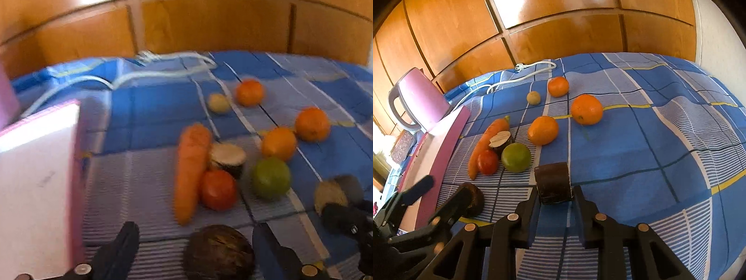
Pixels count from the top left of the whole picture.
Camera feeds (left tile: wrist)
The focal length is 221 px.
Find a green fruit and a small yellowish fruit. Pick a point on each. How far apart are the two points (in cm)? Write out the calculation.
Green fruit: at (269, 177), depth ≈ 15.6 cm
Small yellowish fruit: at (218, 102), depth ≈ 26.3 cm
Gap across the image ≈ 9.1 cm
Depth gap = 26.3 - 15.6 = 10.7 cm
Straight-line distance = sqrt(gap across the image^2 + depth gap^2) = sqrt(9.1^2 + 10.7^2) = 14.0 cm
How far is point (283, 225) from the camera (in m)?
0.148
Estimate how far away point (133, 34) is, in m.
0.410
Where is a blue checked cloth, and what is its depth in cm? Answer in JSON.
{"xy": [140, 118], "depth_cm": 26.8}
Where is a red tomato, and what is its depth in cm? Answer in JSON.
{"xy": [218, 190], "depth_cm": 15.2}
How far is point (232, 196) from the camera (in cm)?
15.5
